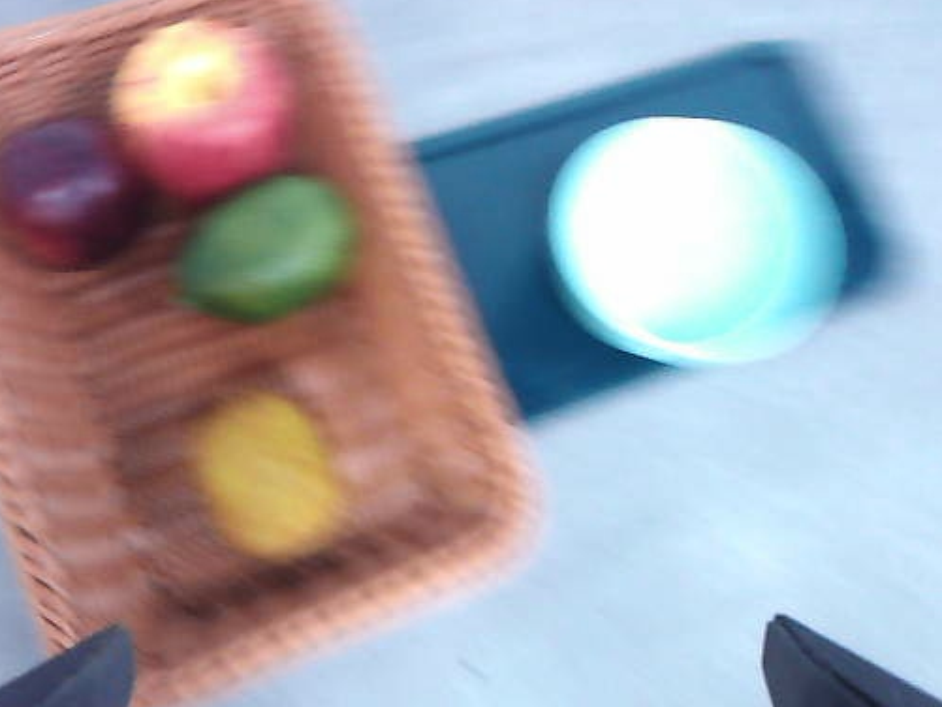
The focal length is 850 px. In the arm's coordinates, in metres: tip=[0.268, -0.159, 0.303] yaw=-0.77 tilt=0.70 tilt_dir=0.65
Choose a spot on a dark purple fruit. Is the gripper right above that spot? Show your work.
Dark purple fruit: pixel (68, 192)
Going straight down, the gripper lands at: (376, 705)
Offset right in the image ≈ -0.135 m
Offset up in the image ≈ 0.201 m
Image right, in the arm's axes = (cos(yaw), sin(yaw)) = (cos(-0.77), sin(-0.77)) = (0.718, -0.696)
Image up, in the arm's axes = (-sin(yaw), cos(yaw)) = (0.696, 0.718)
Move = offset right * image right + offset up * image up = -0.135 * (0.718, -0.696) + 0.201 * (0.696, 0.718) = (0.043, 0.238) m
Goal = tip + move = (0.268, -0.159) + (0.043, 0.238) = (0.311, 0.079) m
Length of the move = sqrt(0.043^2 + 0.238^2) = 0.242 m
Lined up (within 0.02 m)? 0.242 >= 0.02, so no
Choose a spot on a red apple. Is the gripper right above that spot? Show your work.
Red apple: pixel (205, 106)
Going straight down, the gripper lands at: (376, 705)
Offset right in the image ≈ -0.081 m
Offset up in the image ≈ 0.235 m
Image right, in the arm's axes = (cos(yaw), sin(yaw)) = (cos(-0.77), sin(-0.77)) = (0.718, -0.696)
Image up, in the arm's axes = (-sin(yaw), cos(yaw)) = (0.696, 0.718)
Move = offset right * image right + offset up * image up = -0.081 * (0.718, -0.696) + 0.235 * (0.696, 0.718) = (0.105, 0.225) m
Goal = tip + move = (0.268, -0.159) + (0.105, 0.225) = (0.373, 0.066) m
Length of the move = sqrt(0.105^2 + 0.225^2) = 0.248 m
Lined up (within 0.02 m)? 0.248 >= 0.02, so no
